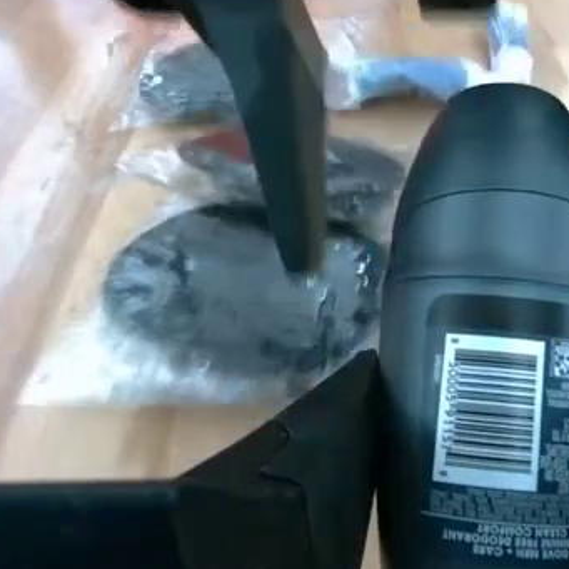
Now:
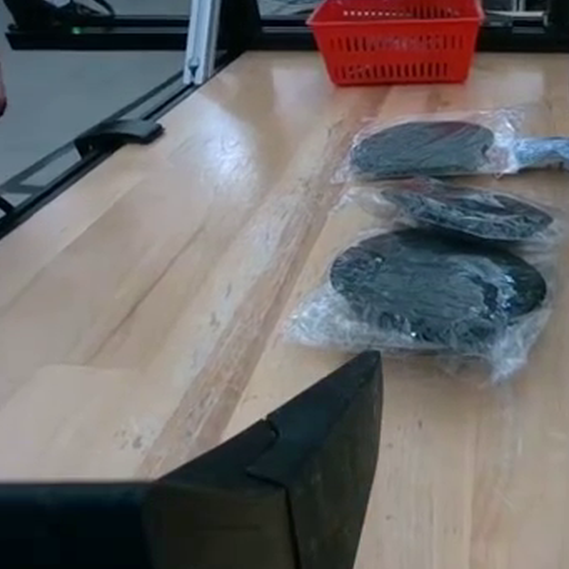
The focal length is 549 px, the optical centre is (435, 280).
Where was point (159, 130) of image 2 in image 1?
out of view
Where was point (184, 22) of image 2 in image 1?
out of view
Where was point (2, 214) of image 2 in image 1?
out of view
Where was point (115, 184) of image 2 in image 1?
out of view
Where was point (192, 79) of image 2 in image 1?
out of view
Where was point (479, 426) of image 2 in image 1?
hidden
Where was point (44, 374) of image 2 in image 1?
out of view
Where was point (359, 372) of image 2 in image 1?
on the gripper
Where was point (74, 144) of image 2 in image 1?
out of view
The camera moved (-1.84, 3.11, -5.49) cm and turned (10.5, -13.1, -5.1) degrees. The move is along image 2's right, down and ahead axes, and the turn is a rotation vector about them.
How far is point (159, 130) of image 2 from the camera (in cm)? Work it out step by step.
Match in image 1: out of view, so can't triangulate
Depth by eye ≈ 42.2 cm
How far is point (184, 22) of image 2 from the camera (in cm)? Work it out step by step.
Match in image 1: out of view, so can't triangulate
Depth by eye ≈ 59.5 cm
